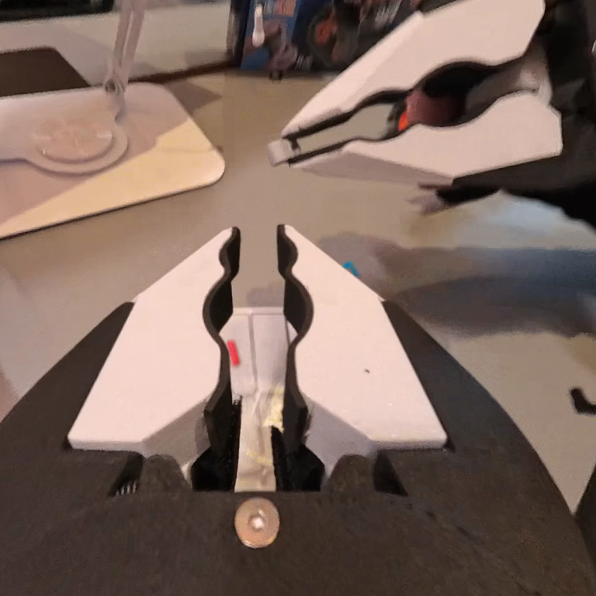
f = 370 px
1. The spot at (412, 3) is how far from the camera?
43.8cm
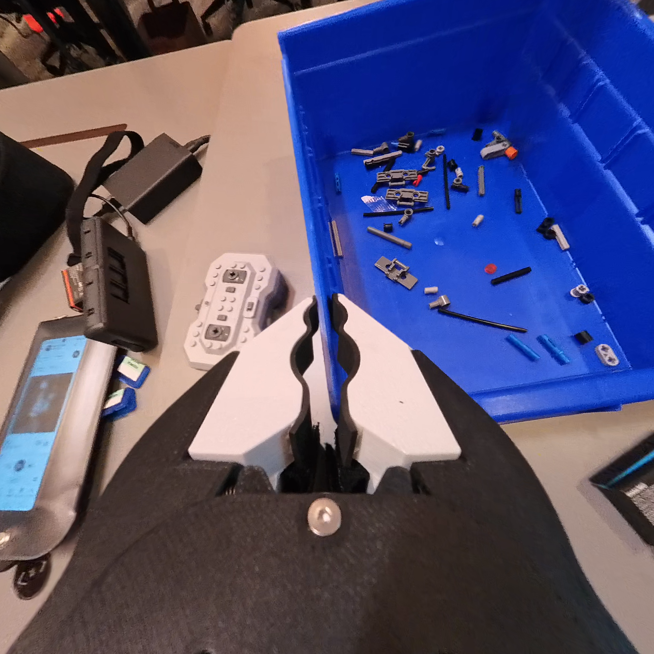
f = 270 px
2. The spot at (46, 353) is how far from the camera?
27.0cm
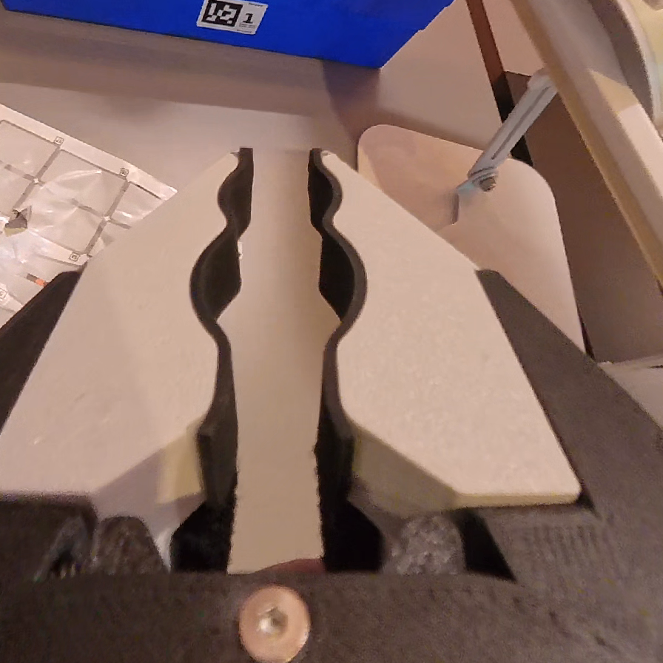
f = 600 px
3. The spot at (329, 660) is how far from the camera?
5.4cm
